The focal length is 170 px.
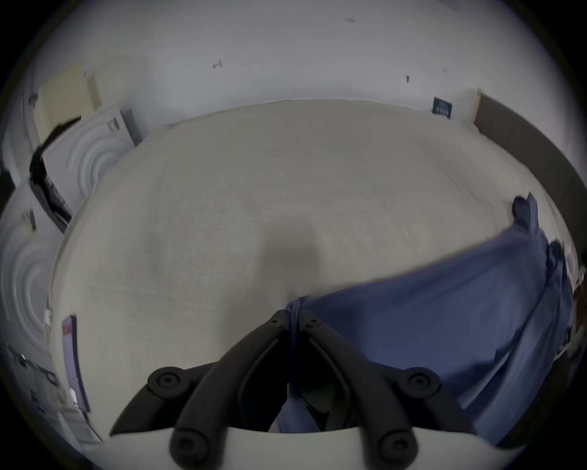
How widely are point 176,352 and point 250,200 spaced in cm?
17.1

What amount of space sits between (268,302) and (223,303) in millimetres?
37

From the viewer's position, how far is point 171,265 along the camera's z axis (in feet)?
0.478

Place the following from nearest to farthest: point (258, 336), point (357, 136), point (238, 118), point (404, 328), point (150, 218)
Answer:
point (258, 336) → point (404, 328) → point (150, 218) → point (357, 136) → point (238, 118)

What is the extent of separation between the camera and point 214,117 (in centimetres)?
51.5

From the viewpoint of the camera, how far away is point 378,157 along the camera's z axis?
0.255 m

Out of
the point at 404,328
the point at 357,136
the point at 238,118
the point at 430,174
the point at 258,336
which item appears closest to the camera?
the point at 258,336

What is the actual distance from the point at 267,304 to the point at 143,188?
1.048ft

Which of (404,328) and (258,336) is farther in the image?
(404,328)

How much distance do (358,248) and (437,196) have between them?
0.579ft

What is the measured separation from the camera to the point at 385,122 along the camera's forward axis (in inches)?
16.18

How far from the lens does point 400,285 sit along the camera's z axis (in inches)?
5.25

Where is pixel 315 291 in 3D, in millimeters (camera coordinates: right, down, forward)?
(17, 44, 131)

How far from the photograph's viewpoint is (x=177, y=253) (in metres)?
0.154

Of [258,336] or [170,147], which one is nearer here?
[258,336]

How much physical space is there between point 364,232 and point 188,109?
1069 millimetres

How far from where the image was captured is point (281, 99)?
0.701 m

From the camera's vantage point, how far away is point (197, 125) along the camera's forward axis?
1.535 feet

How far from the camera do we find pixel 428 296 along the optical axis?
124 mm

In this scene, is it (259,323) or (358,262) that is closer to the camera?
(259,323)

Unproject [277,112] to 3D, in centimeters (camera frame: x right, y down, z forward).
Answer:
(-5.4, -39.8, 46.7)

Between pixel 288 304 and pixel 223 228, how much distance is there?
4.04 inches

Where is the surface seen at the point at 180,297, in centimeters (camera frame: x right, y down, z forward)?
(-10.0, 5.5, 12.7)
